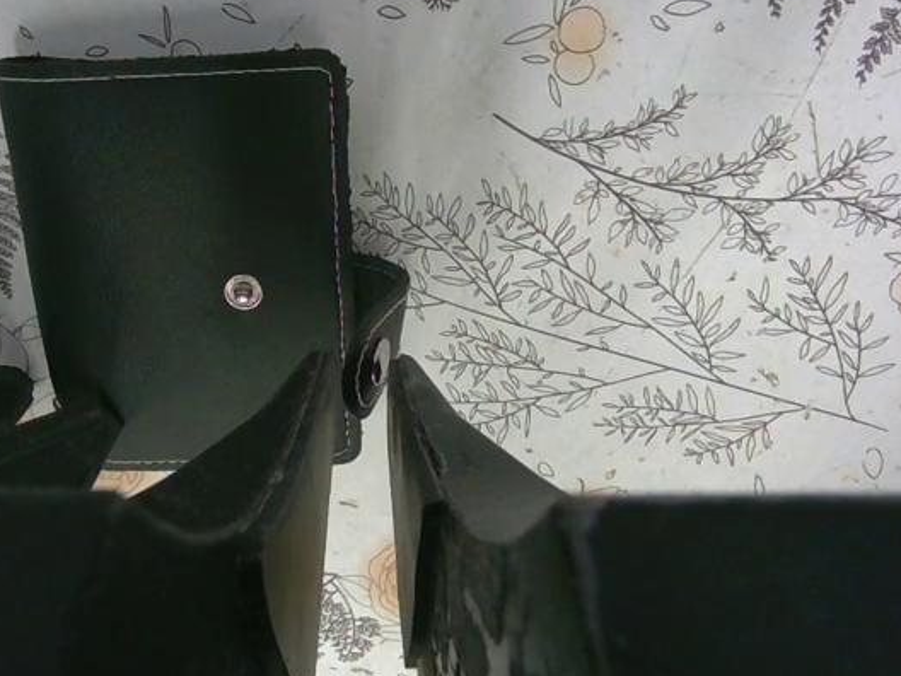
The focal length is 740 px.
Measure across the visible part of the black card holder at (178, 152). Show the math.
Real size ~ 7.6 cm
Opposite edges: (29, 265), (354, 252)
Apparent size = sqrt((354 - 29)**2 + (265 - 252)**2) = 325 px
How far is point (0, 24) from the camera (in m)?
0.162
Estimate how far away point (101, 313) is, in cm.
17.3
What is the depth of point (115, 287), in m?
0.169
